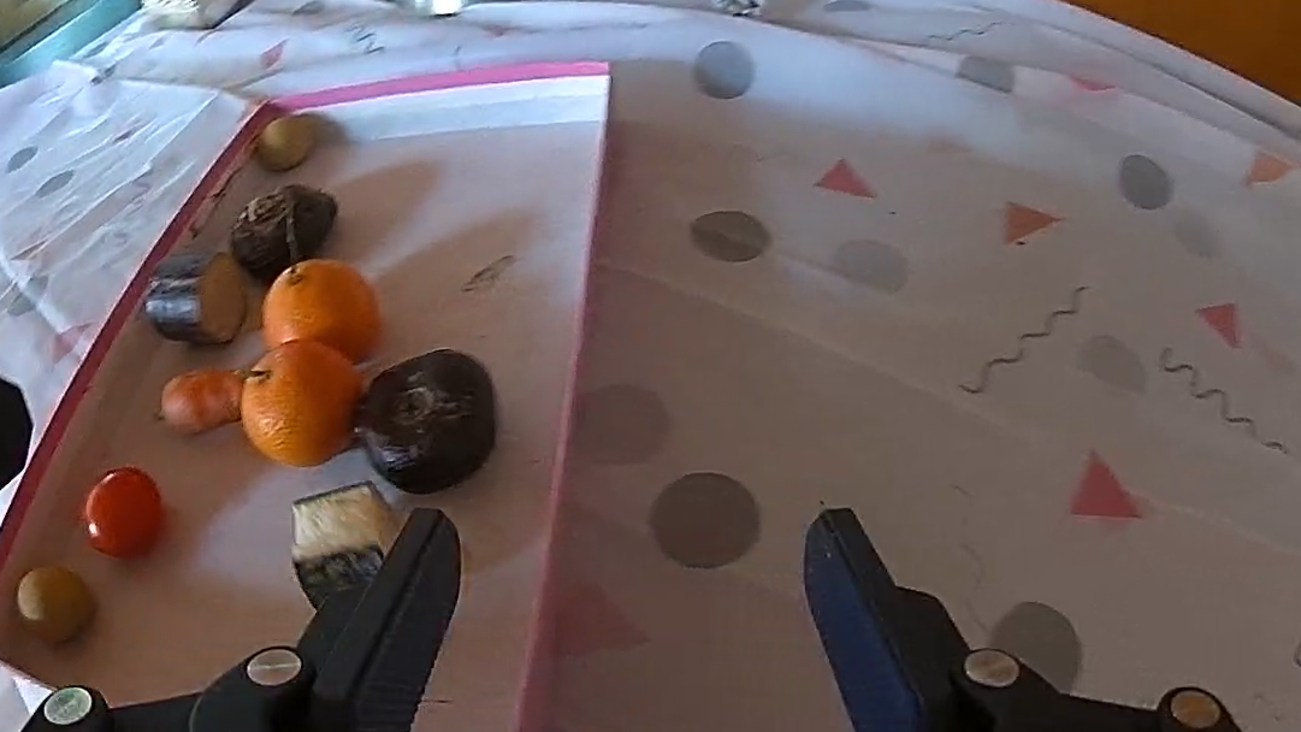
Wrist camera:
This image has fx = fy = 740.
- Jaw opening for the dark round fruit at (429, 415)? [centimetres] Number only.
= 4.1
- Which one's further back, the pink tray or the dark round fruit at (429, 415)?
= pink tray
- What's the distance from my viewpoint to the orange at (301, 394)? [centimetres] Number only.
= 20.1
